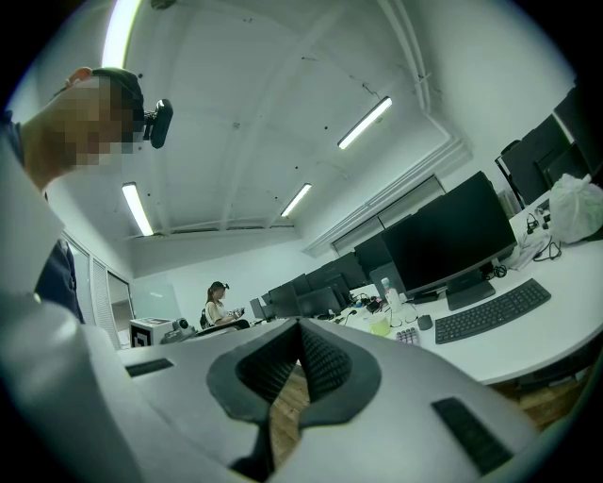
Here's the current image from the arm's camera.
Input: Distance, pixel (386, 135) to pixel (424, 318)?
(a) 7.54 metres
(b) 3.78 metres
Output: b
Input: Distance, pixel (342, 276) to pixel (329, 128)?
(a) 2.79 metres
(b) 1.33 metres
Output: a
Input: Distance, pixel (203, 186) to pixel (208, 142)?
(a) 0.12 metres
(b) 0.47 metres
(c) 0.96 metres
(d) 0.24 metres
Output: c
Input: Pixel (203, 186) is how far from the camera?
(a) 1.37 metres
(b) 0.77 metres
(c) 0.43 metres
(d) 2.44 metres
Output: d
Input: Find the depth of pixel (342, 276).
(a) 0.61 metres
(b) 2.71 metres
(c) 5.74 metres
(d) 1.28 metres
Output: d
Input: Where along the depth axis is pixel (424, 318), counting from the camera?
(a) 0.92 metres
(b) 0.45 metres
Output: b
